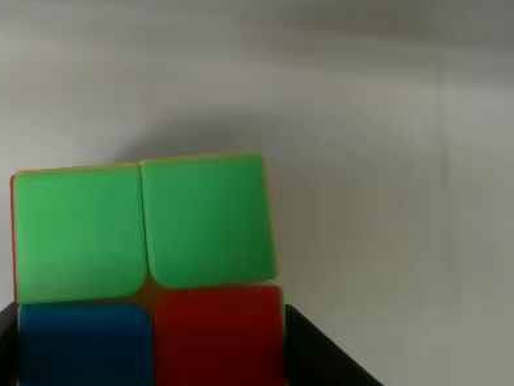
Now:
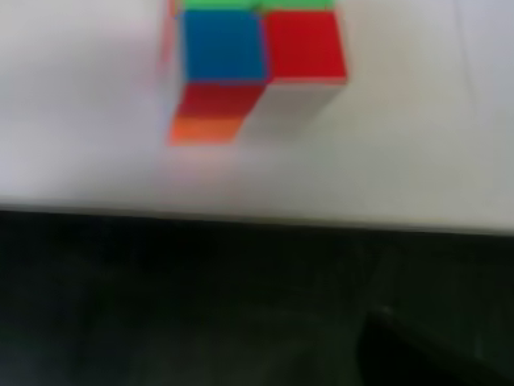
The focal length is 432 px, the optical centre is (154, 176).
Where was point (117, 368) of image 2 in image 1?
out of view
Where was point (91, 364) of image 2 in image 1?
out of view
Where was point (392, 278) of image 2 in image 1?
out of view
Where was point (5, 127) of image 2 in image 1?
out of view
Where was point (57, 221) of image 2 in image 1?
out of view
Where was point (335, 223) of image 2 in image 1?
out of view
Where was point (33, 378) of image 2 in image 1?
out of view
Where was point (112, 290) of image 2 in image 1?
out of view
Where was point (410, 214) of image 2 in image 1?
out of view
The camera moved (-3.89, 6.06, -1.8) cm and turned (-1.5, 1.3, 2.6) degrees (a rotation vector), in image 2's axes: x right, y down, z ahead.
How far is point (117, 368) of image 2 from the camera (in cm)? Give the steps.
In image 1: out of view, so can't triangulate
Estimated depth ≈ 22.2 cm
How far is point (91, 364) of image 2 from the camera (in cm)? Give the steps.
In image 1: out of view, so can't triangulate
Estimated depth ≈ 22.2 cm
